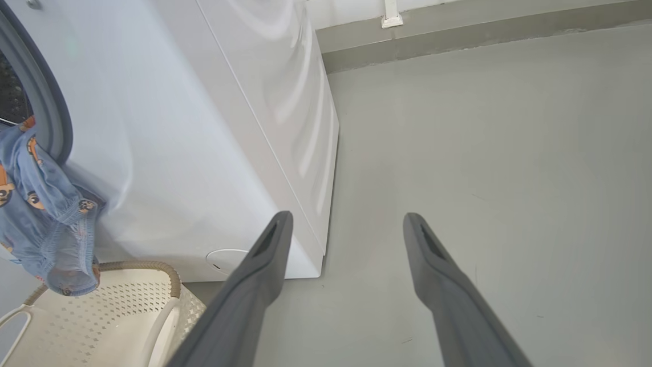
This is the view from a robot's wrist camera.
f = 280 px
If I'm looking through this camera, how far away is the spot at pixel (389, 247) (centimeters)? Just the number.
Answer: 44.6
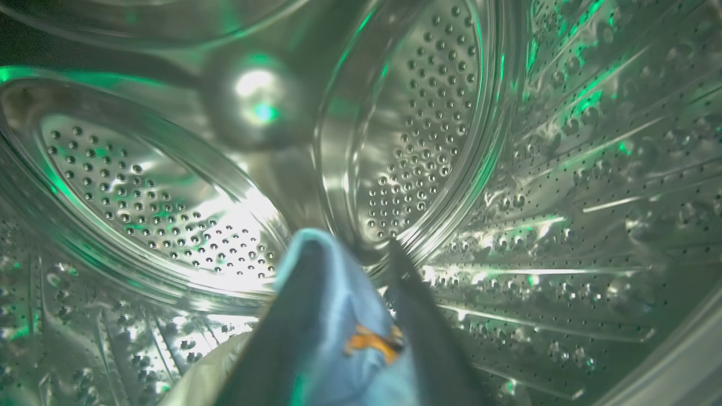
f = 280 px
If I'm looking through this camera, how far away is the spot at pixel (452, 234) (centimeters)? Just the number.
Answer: 28.9
